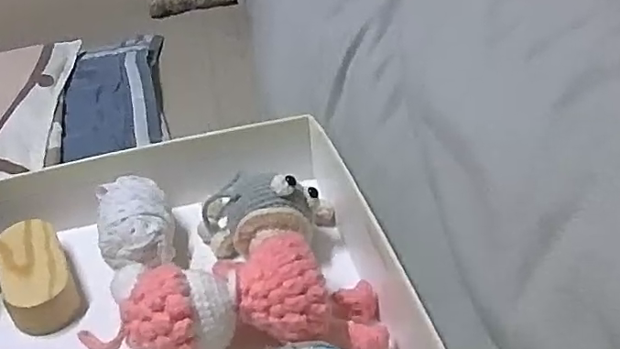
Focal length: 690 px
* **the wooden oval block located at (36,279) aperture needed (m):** 0.046
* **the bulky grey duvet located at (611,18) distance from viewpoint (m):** 0.308
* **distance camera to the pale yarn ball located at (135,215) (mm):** 400
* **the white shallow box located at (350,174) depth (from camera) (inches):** 15.4
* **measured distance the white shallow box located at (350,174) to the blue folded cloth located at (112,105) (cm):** 27.6
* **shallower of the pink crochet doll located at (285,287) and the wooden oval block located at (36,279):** pink crochet doll
